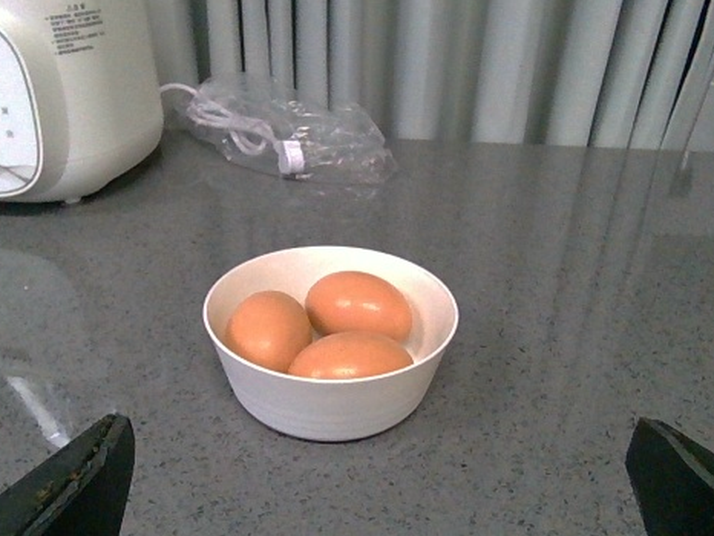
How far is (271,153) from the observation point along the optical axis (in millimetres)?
591

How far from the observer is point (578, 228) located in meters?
0.50

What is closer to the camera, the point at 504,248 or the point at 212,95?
the point at 504,248

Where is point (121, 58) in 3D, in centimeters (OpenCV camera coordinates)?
(-19.0, -16.9, 48.9)

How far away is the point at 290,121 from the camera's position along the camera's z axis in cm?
56.8

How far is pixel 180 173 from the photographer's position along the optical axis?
575mm

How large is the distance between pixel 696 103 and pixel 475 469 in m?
0.59

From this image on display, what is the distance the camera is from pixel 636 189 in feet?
1.91

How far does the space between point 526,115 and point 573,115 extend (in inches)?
2.00

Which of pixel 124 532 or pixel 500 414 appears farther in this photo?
pixel 500 414

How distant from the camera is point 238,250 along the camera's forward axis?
441 millimetres

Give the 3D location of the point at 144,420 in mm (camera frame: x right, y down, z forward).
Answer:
(-100, 72, 278)

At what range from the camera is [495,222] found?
502 mm

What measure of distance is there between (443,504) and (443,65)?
55.8 cm

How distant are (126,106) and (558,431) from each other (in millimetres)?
416

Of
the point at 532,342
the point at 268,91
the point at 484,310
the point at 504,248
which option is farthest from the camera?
the point at 268,91

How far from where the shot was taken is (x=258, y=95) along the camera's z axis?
2.097ft

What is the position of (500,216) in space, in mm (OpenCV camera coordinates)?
(118, -42, 515)

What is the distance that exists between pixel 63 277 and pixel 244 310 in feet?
0.57

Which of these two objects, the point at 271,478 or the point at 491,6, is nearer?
the point at 271,478

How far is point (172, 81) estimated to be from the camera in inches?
26.92

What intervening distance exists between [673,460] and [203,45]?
0.70 metres

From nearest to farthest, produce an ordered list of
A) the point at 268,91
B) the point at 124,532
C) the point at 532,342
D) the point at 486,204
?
1. the point at 124,532
2. the point at 532,342
3. the point at 486,204
4. the point at 268,91
